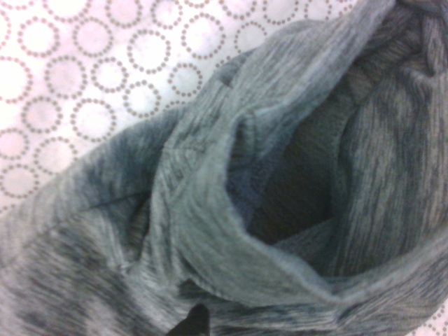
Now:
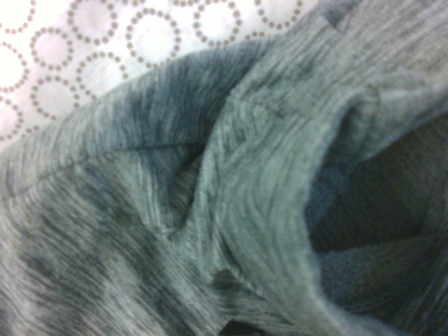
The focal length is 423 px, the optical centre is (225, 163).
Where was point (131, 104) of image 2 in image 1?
[87, 174]
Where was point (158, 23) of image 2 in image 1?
[95, 108]
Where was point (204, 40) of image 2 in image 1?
[134, 114]
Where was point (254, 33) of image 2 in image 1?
[172, 103]
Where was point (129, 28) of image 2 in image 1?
[73, 116]
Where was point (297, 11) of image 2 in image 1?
[200, 82]
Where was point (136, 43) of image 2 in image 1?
[80, 125]
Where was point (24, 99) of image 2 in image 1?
out of view
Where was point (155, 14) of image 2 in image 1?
[92, 102]
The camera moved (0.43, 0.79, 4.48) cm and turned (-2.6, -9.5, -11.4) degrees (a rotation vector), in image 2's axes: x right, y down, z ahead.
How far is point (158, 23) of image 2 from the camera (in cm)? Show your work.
Same point in image 1: (95, 108)
Lens distortion: small
With the camera's turn undone = (95, 108) rotated by (2.6, 9.5, 11.4) degrees = (182, 73)
Shift in y = 73 − 23 = 50 px
Pixels from centre = 73 − 163 = -90 px
Depth = (focal length × move down − pixels from centre × move ahead) / shift = (423 × 0.79 − (-90) × 4.48) / 50 = (334.17 − (-403.2)) / 50 = 737.37 / 50 = 14.7 cm
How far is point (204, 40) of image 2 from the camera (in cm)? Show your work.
Same point in image 1: (134, 114)
Lens distortion: small
With the camera's turn undone = (134, 114) rotated by (2.6, 9.5, 11.4) degrees = (218, 86)
Shift in y = 86 − 40 = 46 px
Pixels from centre = 86 − 163 = -77 px
Depth = (focal length × move down − pixels from centre × move ahead) / shift = (423 × 0.79 − (-77) × 4.48) / 46 = (334.17 − (-344.96)) / 46 = 679.13 / 46 = 14.8 cm
